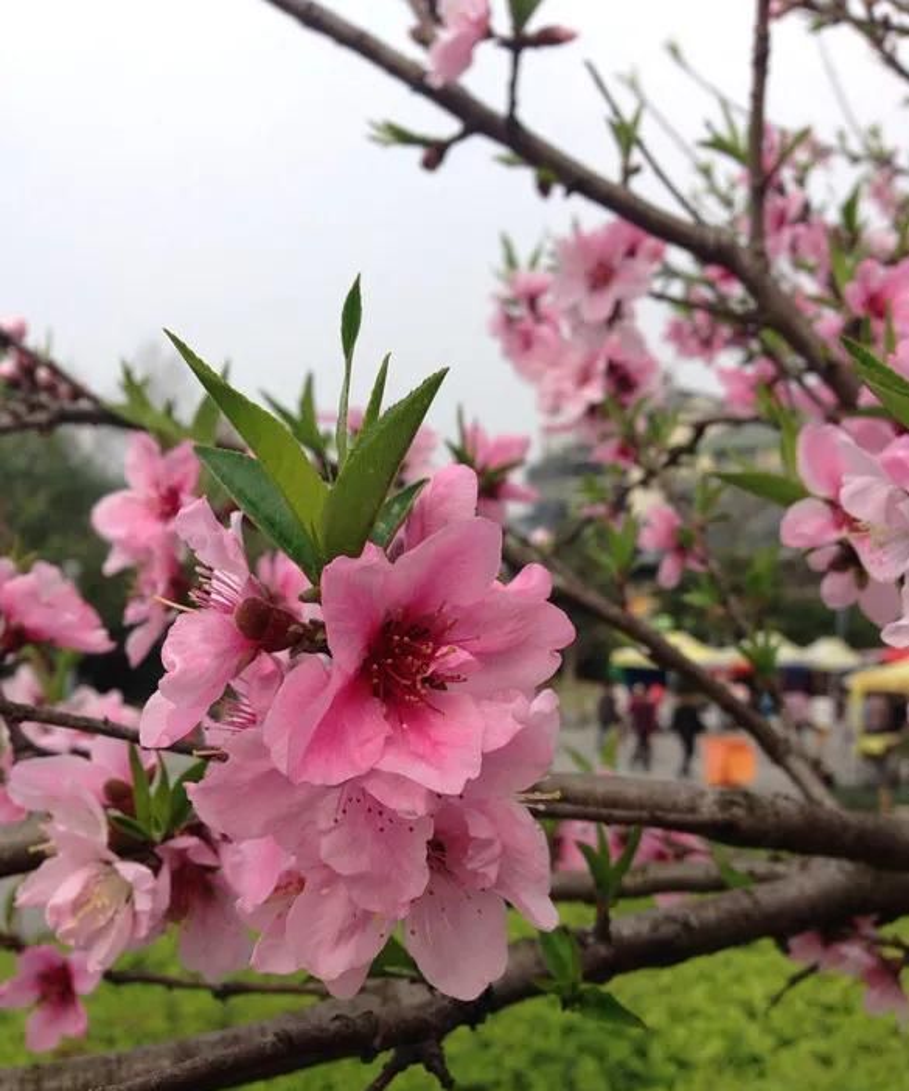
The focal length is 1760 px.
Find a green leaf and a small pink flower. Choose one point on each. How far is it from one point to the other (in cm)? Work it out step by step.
Green leaf: at (264, 442), depth ≈ 23.6 cm
Small pink flower: at (415, 659), depth ≈ 23.3 cm
Difference across the image ≈ 3.5 cm
Depth difference = 23.6 - 23.3 = 0.3 cm
Distance = √(difference across the image² + depth difference²) = √(3.5² + 0.3²) = 3.5 cm
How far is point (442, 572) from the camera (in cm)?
23.2
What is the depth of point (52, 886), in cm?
27.8
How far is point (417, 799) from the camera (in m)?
0.226
